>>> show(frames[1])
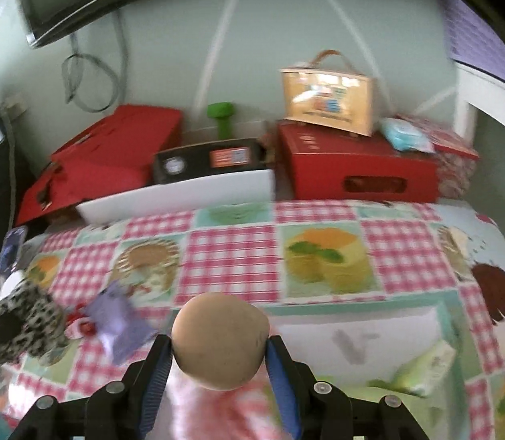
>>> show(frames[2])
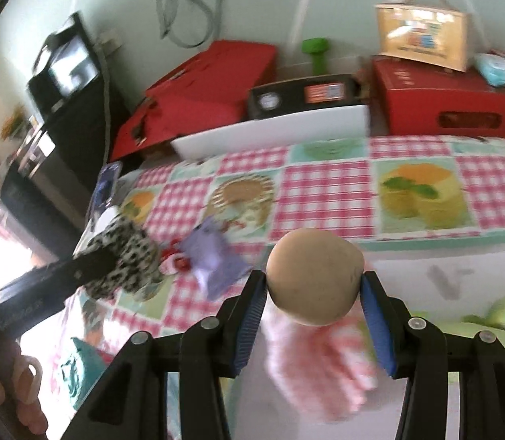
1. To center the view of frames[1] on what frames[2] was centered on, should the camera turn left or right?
left
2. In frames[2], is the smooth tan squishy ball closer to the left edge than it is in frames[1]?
no
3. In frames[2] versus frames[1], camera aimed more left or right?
left
